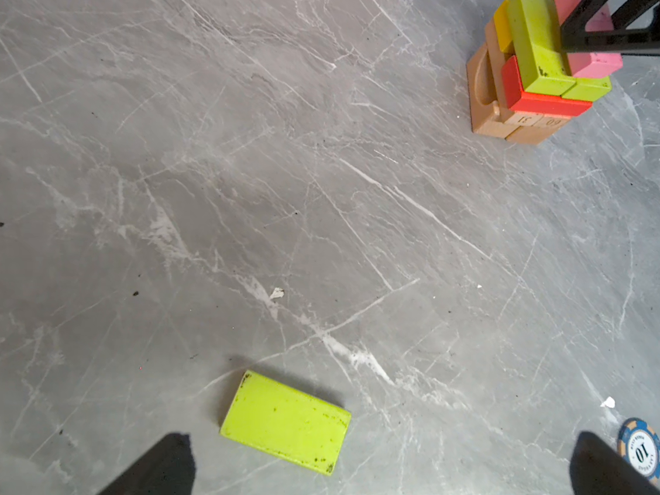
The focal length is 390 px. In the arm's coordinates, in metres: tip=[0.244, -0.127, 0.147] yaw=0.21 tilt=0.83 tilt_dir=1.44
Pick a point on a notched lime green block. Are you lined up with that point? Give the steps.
Notched lime green block: at (281, 421)
Spot straight below the gripper: (296, 407)
Gap right in the picture: about -0.008 m
Gap up in the picture: about -0.005 m
Picture right, in the arm's axes = (cos(yaw), sin(yaw)) = (cos(0.21), sin(0.21)) = (0.978, 0.208)
Picture up, in the arm's axes = (-sin(yaw), cos(yaw)) = (-0.208, 0.978)
Move = gap right * picture right + gap up * picture up = -0.008 * (0.978, 0.208) + (-0.005) * (-0.208, 0.978) = (-0.007, -0.007) m
New position = tip + move = (0.244, -0.127) + (-0.007, -0.007) = (0.237, -0.134) m
Length of the move = sqrt((-0.007)^2 + (-0.007)^2) = 0.010 m
Lined up (within 0.02 m)? 0.010 < 0.02, so yes
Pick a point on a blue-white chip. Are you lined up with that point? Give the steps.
Blue-white chip: at (639, 443)
Spot straight below the gripper: (296, 407)
Gap right in the picture: about 0.248 m
Gap up in the picture: about -0.034 m
Picture right, in the arm's axes = (cos(yaw), sin(yaw)) = (cos(0.21), sin(0.21)) = (0.978, 0.208)
Picture up, in the arm's axes = (-sin(yaw), cos(yaw)) = (-0.208, 0.978)
Move = gap right * picture right + gap up * picture up = 0.248 * (0.978, 0.208) + (-0.034) * (-0.208, 0.978) = (0.250, 0.018) m
New position = tip + move = (0.244, -0.127) + (0.250, 0.018) = (0.494, -0.109) m
Length of the move = sqrt(0.250^2 + 0.018^2) = 0.251 m
Lined up (within 0.02 m)? 0.251 >= 0.02, so no
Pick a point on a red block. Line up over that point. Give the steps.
Red block: at (522, 102)
Spot straight below the gripper: (296, 407)
Gap right in the picture: about 0.127 m
Gap up in the picture: about 0.170 m
Picture right, in the arm's axes = (cos(yaw), sin(yaw)) = (cos(0.21), sin(0.21)) = (0.978, 0.208)
Picture up, in the arm's axes = (-sin(yaw), cos(yaw)) = (-0.208, 0.978)
Move = gap right * picture right + gap up * picture up = 0.127 * (0.978, 0.208) + 0.170 * (-0.208, 0.978) = (0.089, 0.193) m
New position = tip + move = (0.244, -0.127) + (0.089, 0.193) = (0.333, 0.066) m
Length of the move = sqrt(0.089^2 + 0.193^2) = 0.213 m
Lined up to begin with (within 0.02 m)? 0.213 >= 0.02, so no
